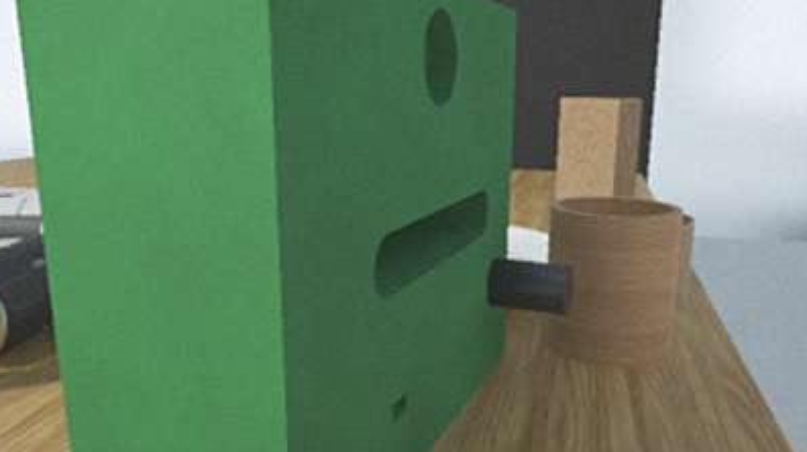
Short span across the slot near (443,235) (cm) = 2
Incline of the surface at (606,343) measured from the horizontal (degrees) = 90
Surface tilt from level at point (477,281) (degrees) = 89
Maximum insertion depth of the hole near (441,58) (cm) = 1
